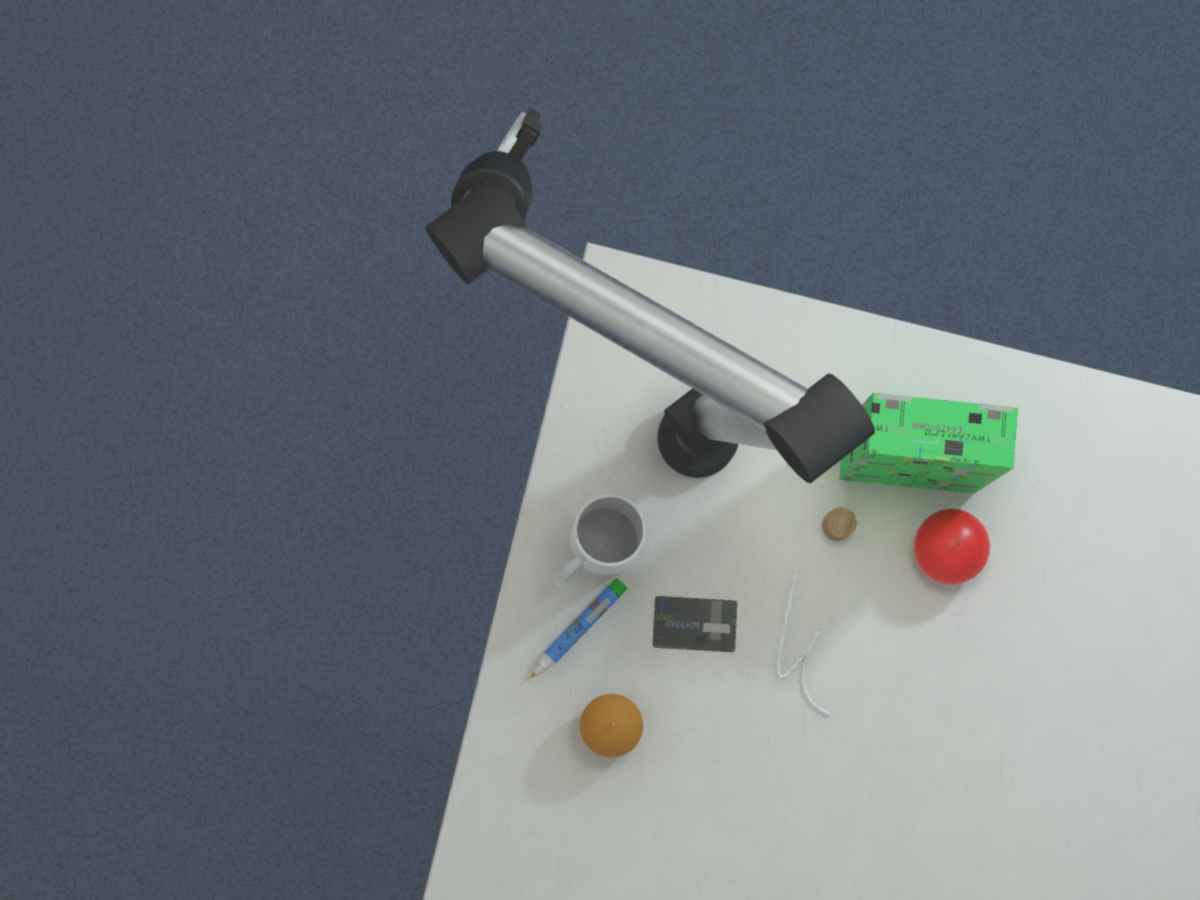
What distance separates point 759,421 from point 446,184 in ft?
5.258

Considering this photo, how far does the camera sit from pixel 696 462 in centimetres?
290.0

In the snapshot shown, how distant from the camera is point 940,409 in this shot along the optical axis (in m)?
2.736

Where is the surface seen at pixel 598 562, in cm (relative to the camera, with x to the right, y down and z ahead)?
(-0.2, 11.2, 281.0)

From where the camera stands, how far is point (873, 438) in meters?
2.729

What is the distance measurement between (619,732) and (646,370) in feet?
1.264

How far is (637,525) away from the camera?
287.9 cm

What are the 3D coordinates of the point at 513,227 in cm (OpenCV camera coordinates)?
(-7.5, -19.4, 244.8)

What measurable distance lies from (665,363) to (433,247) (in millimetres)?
1524

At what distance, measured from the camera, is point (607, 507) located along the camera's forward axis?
9.554 ft

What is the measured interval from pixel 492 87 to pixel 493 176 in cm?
139.8

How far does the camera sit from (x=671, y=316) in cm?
239.2

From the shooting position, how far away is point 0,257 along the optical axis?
3.839 meters

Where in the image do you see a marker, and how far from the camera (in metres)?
[581, 625], 2.891 metres

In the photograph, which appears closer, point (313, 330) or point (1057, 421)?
point (1057, 421)

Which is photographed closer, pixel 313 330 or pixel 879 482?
pixel 879 482

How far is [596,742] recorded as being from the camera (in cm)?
284.1

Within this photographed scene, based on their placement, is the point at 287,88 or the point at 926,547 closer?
the point at 926,547
